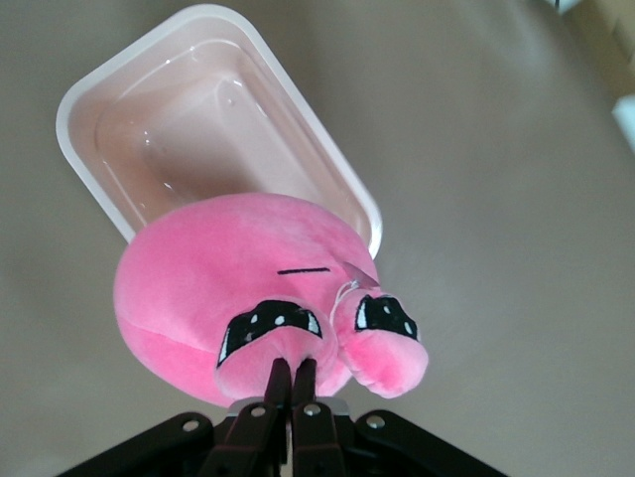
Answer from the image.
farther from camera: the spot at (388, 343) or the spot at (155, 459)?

the spot at (388, 343)

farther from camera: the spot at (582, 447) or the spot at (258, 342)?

the spot at (582, 447)

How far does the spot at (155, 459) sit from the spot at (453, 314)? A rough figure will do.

56 centimetres

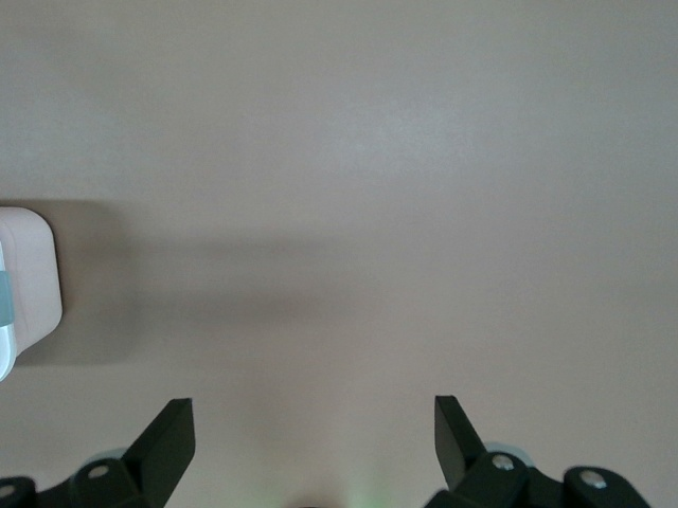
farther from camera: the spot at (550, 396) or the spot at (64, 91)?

the spot at (550, 396)

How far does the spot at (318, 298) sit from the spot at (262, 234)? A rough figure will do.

13 centimetres

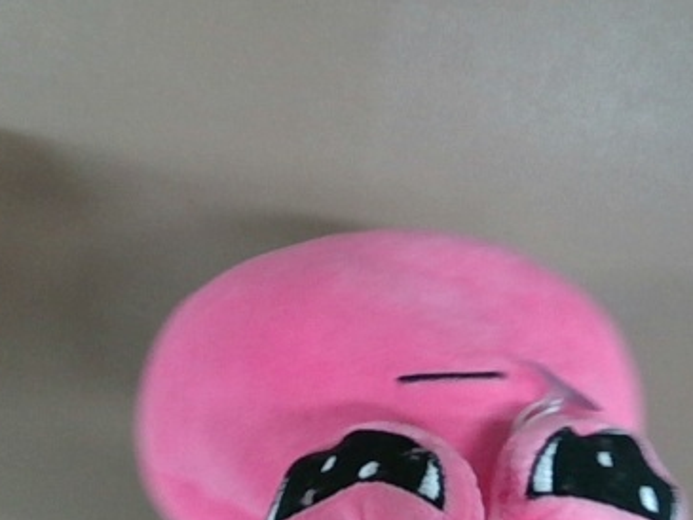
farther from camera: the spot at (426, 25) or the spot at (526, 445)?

the spot at (426, 25)

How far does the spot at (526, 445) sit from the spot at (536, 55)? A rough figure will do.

32 centimetres

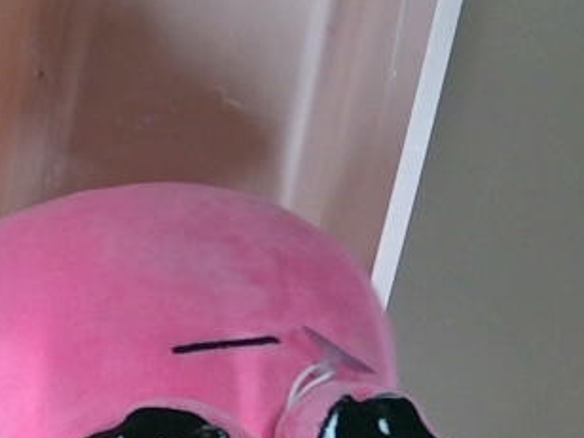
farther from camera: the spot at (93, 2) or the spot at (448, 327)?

the spot at (448, 327)

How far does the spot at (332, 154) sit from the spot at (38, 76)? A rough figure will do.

19 centimetres

